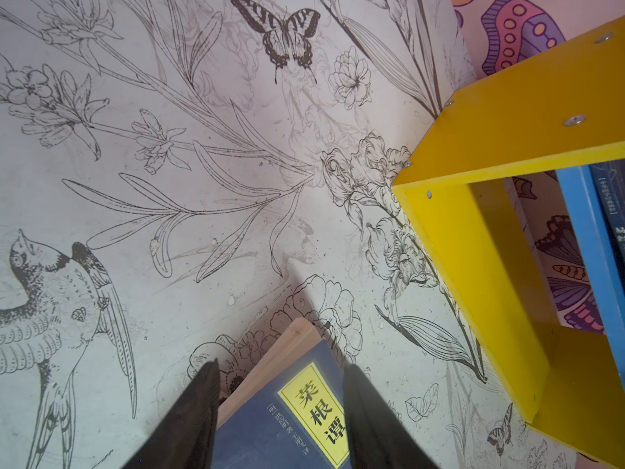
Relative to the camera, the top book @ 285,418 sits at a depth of 19 cm.
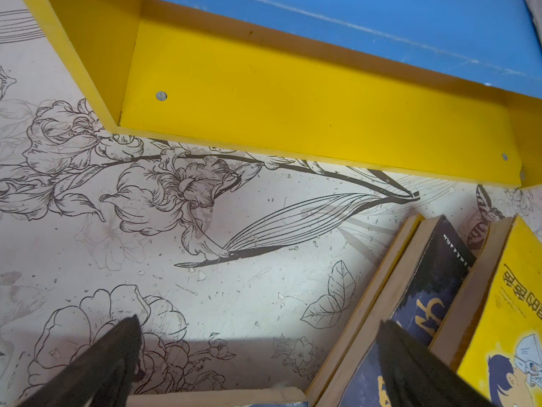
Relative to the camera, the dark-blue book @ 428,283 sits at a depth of 22 cm.
